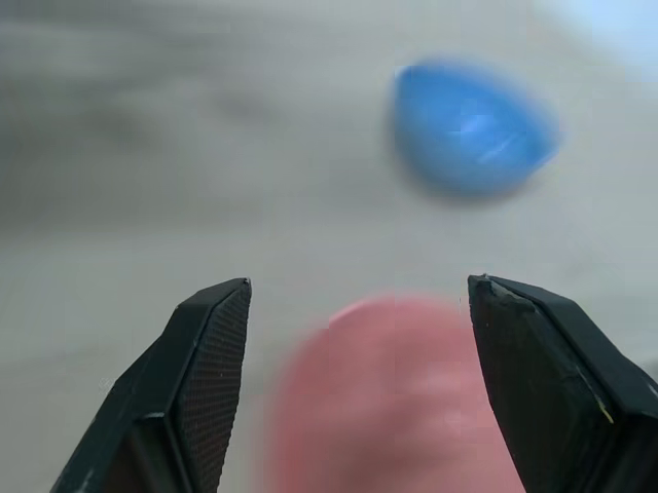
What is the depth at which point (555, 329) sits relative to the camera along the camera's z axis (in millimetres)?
69

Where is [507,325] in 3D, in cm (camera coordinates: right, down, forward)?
(3.6, 1.6, 8.0)

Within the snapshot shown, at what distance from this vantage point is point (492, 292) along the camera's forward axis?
0.09 metres

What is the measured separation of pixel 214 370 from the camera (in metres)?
0.07

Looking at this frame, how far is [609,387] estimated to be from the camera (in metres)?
0.06

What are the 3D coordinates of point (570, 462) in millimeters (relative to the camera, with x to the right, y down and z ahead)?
(38, 33, 62)

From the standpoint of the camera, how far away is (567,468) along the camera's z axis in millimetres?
62

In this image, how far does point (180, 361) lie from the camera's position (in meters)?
0.06

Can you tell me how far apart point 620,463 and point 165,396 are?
0.07m

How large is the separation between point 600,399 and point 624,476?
0.01 m

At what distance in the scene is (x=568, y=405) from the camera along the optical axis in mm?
62

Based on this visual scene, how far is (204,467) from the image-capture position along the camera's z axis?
67 mm

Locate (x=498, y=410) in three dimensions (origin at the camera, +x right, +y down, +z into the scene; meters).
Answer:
(0.036, 0.034, 0.084)

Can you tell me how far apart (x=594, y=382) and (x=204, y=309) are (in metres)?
0.07

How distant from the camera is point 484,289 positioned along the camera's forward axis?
0.09 m

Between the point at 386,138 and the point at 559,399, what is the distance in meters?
0.30
